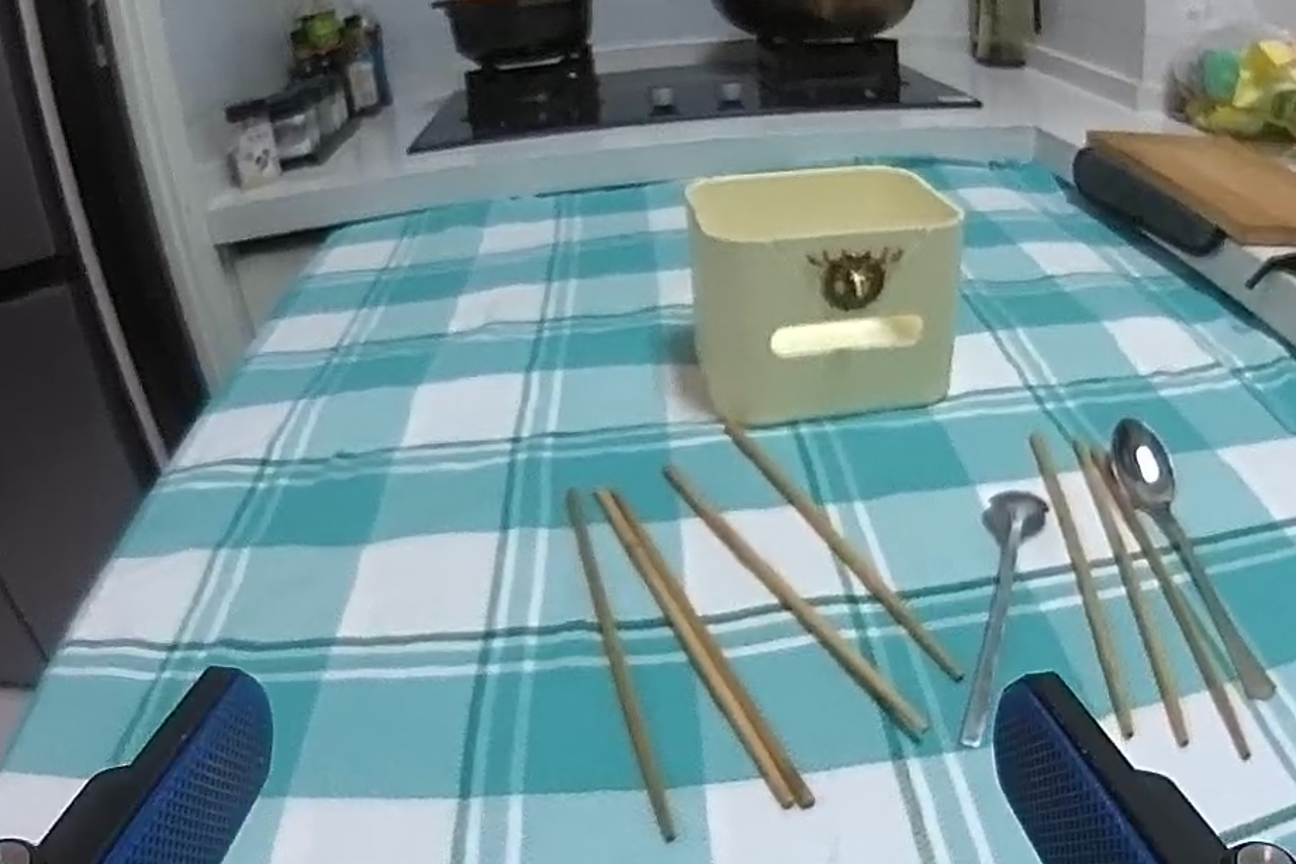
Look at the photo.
- please estimate depth for the thin bamboo chopstick at (607, 626)
Roughly is fine. Don't use digits.
- forty centimetres
- The cream utensil box at (826, 276): how wide? Roughly is fine. Don't use digits.
- sixteen centimetres
- What distance is the cream utensil box at (826, 276) from the camera at? Roughly is fine. Don't use digits.
- forty-nine centimetres
